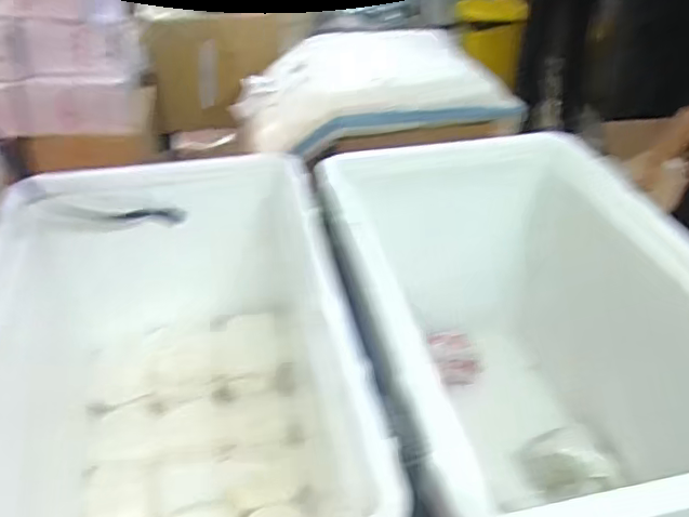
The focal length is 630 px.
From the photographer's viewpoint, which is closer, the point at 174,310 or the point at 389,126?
the point at 174,310

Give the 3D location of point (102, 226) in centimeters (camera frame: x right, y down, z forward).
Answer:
(-27.0, -3.6, 70.0)

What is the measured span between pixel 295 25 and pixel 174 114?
0.459 meters

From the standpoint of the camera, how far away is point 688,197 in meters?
1.633

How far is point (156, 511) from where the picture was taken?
0.695m

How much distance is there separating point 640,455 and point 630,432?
0.083 feet

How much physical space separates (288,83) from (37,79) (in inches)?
22.13

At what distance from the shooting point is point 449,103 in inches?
58.35

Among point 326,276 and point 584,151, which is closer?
point 326,276

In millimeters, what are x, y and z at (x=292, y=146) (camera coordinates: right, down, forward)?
(-120, -260, 1458)

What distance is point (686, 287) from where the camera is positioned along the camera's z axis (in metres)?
0.565

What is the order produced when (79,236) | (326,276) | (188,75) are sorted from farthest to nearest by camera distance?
(188,75)
(79,236)
(326,276)

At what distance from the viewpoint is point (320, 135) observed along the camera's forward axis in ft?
4.781

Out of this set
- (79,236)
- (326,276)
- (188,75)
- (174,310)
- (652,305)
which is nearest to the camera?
(326,276)

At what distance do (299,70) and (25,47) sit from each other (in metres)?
0.608

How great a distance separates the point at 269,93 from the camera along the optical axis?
1.579 metres

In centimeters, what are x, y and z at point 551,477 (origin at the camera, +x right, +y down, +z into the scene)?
(22.8, 24.2, 69.4)

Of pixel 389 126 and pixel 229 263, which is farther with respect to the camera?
pixel 389 126

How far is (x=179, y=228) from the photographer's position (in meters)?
0.738

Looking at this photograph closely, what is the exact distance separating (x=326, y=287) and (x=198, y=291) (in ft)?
0.921

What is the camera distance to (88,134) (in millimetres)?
1426

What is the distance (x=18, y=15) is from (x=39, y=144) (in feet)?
0.918

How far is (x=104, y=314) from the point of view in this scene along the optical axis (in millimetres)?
726
